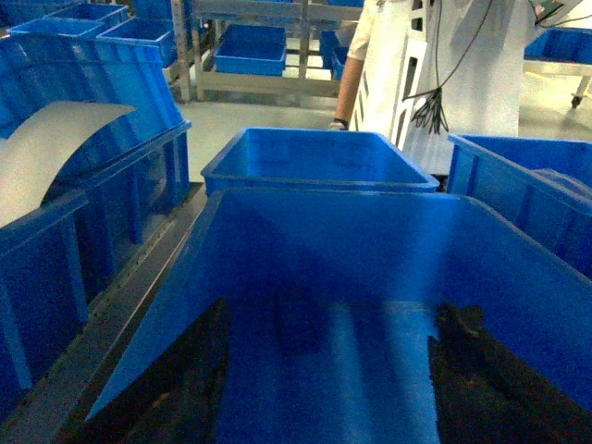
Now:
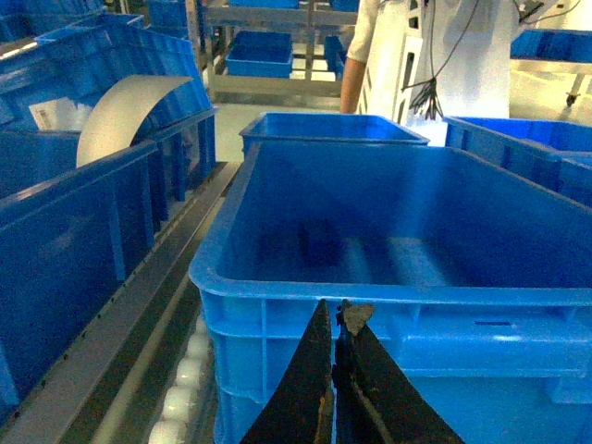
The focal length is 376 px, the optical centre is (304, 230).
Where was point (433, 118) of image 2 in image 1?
[437, 132]
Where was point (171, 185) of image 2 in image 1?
[122, 226]
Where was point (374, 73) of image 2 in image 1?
[371, 79]
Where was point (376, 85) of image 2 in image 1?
[373, 92]
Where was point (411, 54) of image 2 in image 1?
[413, 59]
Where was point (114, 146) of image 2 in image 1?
[19, 206]
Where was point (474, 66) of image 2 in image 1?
[484, 75]
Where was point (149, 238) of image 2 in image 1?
[80, 309]
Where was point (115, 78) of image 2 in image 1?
[37, 103]
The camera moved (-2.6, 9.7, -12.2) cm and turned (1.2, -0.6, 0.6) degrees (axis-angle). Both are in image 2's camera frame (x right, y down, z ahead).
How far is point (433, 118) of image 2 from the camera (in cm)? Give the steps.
Same point in image 1: (437, 132)
Lens distortion: small
Without the rotation = (437, 132) rotated by (-1.2, 0.6, -0.6) degrees = (440, 139)
Disparity in y = 139 - 118 = 21 px
Pixels from centre = 139 - 230 = -91 px
Depth = (focal length * move down - pixels from centre * move ahead) / disparity = (376 * 9.7 - (-91) * (-12.2)) / 21 = (3647.2 - 1110.2) / 21 = 2537 / 21 = 120.8 cm
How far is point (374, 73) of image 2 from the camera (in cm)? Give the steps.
Same point in image 1: (371, 79)
Lens distortion: small
Without the rotation = (371, 79) rotated by (-1.2, 0.6, -0.6) degrees = (373, 87)
Disparity in y = 87 - 73 = 14 px
Pixels from centre = 87 - 230 = -143 px
Depth = (focal length * move down - pixels from centre * move ahead) / disparity = (376 * 9.7 - (-143) * (-12.2)) / 14 = (3647.2 - 1744.6) / 14 = 1902.6 / 14 = 135.9 cm
